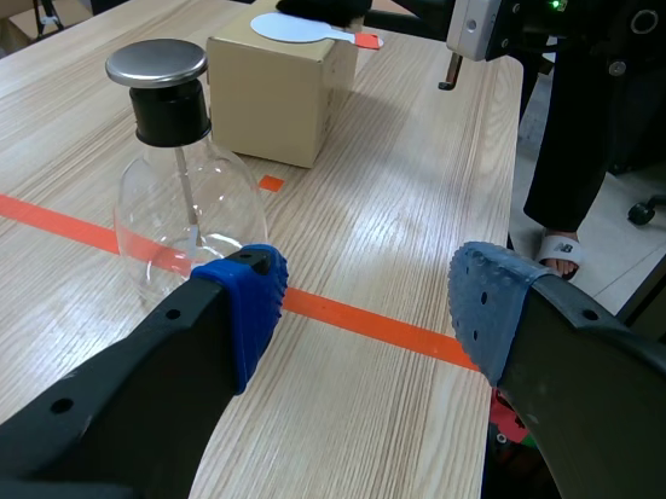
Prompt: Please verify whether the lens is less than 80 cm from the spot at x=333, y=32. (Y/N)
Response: Y

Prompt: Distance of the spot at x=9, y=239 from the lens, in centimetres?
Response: 34.1 cm

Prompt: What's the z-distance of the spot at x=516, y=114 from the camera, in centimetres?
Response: 54.3 cm

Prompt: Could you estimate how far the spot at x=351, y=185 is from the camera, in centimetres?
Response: 42.7 cm

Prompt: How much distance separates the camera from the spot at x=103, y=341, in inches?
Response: 11.4 in

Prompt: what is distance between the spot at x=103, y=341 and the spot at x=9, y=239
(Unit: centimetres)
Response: 12.5 cm

